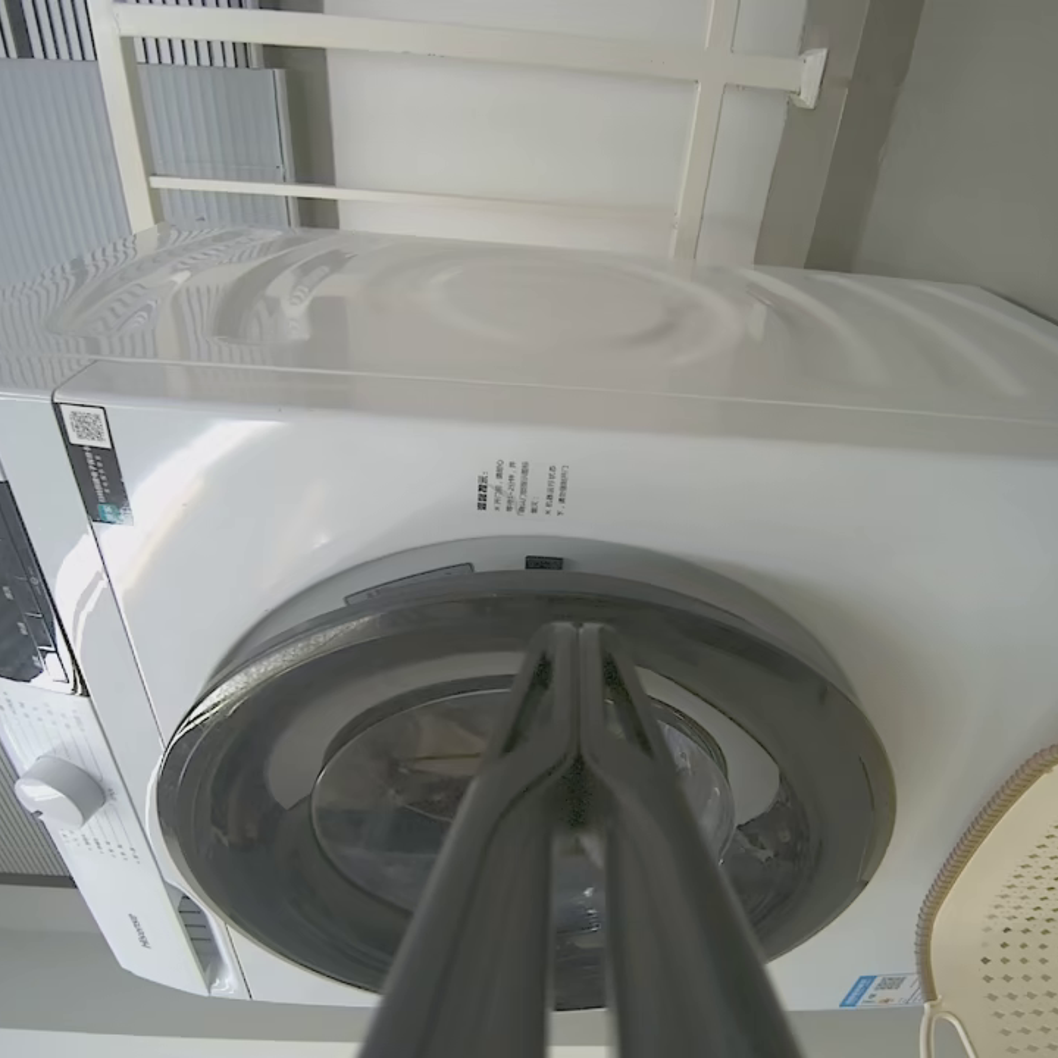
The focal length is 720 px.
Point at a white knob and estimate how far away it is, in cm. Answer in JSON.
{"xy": [58, 791], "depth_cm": 45.4}
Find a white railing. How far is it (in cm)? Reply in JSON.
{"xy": [710, 63], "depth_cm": 89.2}
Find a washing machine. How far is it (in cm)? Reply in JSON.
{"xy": [279, 460], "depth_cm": 34.4}
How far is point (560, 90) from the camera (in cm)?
93.6
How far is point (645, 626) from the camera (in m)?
0.34
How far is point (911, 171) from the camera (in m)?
0.82
